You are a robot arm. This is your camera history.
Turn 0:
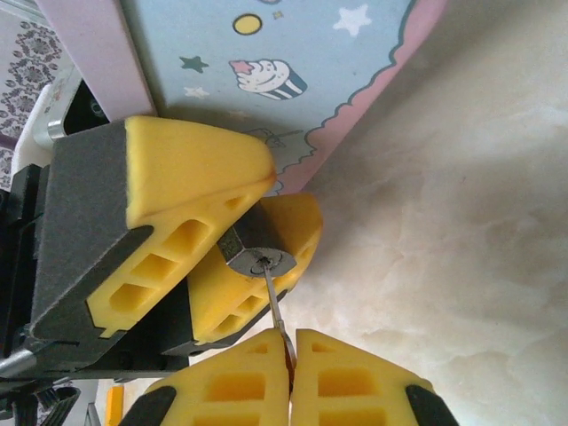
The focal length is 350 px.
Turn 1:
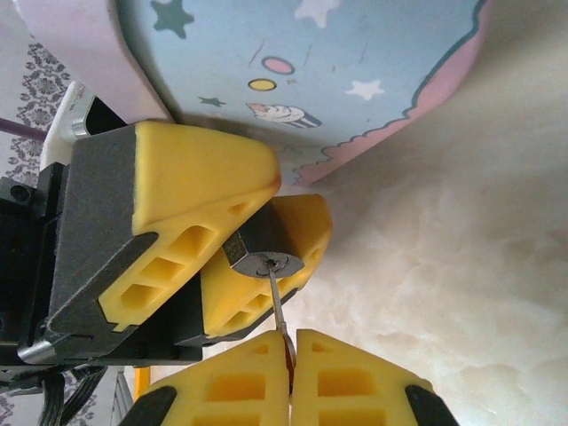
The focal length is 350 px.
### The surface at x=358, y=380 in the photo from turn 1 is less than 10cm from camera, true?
yes

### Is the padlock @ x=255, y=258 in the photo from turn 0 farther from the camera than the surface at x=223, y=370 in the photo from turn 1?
yes

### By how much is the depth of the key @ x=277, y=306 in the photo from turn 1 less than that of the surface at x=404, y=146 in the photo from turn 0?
4.7cm

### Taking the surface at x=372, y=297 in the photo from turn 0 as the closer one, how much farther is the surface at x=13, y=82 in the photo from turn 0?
roughly 48.8cm

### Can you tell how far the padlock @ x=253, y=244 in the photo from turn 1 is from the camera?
roughly 9.9cm

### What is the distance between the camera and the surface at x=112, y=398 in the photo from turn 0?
roughly 45.8cm

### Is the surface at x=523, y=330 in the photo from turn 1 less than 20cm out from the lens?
yes

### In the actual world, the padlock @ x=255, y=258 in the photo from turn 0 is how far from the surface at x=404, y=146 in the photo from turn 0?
roughly 8.6cm

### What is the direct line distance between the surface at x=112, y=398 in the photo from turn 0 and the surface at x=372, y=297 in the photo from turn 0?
roughly 45.6cm

